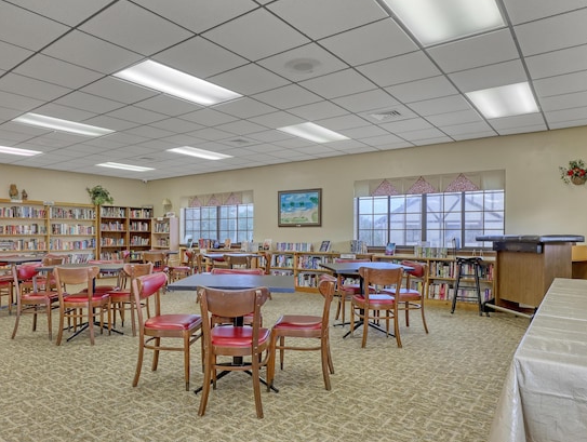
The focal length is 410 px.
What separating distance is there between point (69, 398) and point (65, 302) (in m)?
1.83

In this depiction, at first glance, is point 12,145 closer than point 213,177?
Yes

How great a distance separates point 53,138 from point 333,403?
6.42m

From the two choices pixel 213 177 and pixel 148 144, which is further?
pixel 213 177

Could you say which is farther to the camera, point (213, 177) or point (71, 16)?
point (213, 177)

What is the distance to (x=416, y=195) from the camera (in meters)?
8.05

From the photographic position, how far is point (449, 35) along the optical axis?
3.51 meters

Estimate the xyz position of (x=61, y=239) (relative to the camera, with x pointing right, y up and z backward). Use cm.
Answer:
(-600, -48, -1023)

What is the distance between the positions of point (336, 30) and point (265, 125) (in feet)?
9.83

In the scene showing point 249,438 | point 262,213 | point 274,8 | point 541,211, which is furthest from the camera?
point 262,213

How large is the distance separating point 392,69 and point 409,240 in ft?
15.2

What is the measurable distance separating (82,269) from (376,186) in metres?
5.84

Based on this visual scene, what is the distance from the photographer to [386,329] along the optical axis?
203 inches

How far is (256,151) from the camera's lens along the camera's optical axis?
8177 millimetres

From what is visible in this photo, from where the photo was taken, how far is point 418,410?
116 inches

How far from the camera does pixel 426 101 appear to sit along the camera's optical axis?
520cm

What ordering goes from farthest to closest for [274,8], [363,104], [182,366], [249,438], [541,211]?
[541,211]
[363,104]
[182,366]
[274,8]
[249,438]

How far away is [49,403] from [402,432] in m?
2.53

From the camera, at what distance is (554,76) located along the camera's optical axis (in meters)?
4.43

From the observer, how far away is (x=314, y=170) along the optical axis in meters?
9.20

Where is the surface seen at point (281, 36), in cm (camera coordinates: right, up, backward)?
(-10, 153, -343)

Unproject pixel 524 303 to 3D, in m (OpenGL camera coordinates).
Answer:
(3.27, -1.17, -5.90)

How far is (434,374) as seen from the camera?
146 inches
